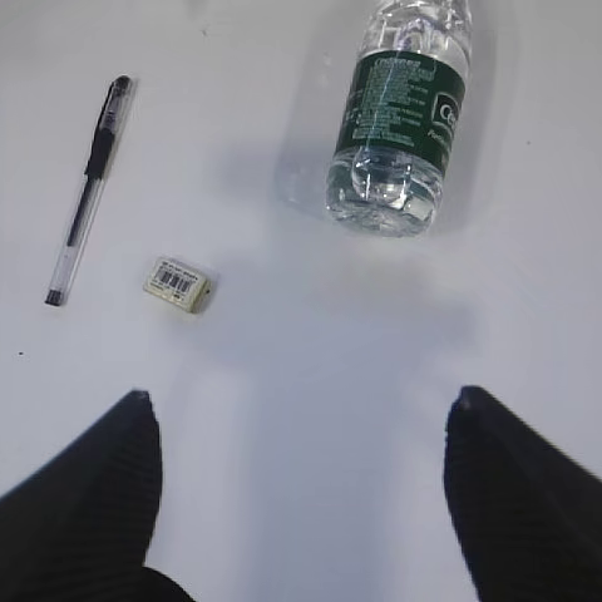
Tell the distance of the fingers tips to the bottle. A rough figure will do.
9 inches
